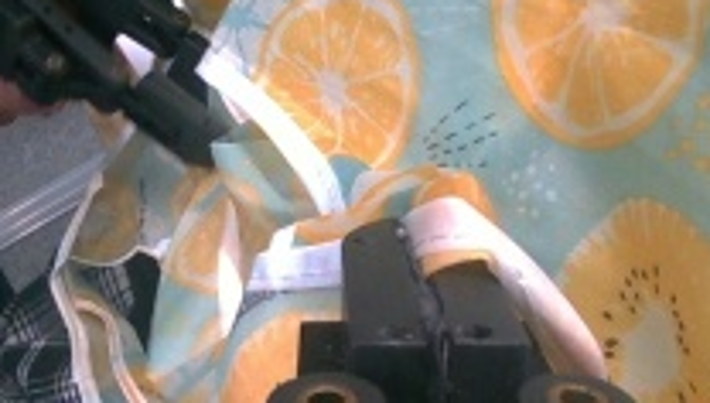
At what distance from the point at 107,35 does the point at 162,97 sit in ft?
0.185

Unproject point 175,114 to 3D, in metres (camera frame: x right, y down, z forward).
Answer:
(-0.066, -0.032, 0.274)

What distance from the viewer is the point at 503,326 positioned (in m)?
0.082

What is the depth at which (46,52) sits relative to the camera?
26.1 centimetres

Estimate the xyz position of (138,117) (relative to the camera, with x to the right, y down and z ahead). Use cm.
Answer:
(-8.0, -3.1, 27.4)

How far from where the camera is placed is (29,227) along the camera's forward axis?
138.1 cm

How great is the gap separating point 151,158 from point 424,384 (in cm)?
24.9

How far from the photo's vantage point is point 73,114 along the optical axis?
5.144ft

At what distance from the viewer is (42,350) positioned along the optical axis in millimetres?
357

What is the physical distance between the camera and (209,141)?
10.89 inches

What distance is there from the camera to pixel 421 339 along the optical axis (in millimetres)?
80

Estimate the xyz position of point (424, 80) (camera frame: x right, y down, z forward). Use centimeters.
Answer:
(1.6, -2.8, 17.7)

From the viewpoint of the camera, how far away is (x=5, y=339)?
38.5 cm

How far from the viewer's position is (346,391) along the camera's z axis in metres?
0.071
